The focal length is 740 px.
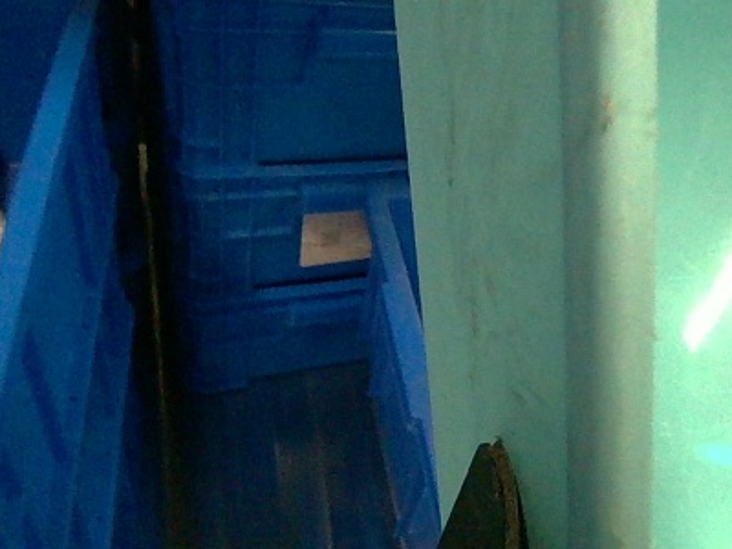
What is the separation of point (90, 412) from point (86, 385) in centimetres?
1.9

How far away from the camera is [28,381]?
330 mm

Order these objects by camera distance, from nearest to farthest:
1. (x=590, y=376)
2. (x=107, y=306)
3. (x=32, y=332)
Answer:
(x=590, y=376) → (x=32, y=332) → (x=107, y=306)

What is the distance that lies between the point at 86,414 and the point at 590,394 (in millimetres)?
421

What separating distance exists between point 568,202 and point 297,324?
747 mm

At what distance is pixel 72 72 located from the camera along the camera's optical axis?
0.440 metres

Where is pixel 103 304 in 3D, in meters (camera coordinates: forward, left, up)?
(0.492, 0.164, -0.020)

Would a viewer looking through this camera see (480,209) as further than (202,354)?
No

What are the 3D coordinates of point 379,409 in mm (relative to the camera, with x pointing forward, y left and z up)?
(670, -13, -122)

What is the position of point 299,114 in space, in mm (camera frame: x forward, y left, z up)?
(623, 53, 130)

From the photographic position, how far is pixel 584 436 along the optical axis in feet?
0.200

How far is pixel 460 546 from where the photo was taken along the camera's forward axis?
0.075 metres

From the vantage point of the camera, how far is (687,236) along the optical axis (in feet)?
0.527

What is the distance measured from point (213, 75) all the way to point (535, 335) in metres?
0.542

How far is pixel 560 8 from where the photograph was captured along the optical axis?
0.199 feet

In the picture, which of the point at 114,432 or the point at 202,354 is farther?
the point at 202,354

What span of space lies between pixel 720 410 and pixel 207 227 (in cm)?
56.1

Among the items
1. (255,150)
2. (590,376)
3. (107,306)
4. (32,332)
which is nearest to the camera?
(590,376)

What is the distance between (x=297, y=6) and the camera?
0.553 metres

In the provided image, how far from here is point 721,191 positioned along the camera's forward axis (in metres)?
0.159

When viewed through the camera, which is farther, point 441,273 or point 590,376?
point 441,273

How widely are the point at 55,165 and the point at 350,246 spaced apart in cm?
37.5

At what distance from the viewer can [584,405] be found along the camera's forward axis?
0.061 m
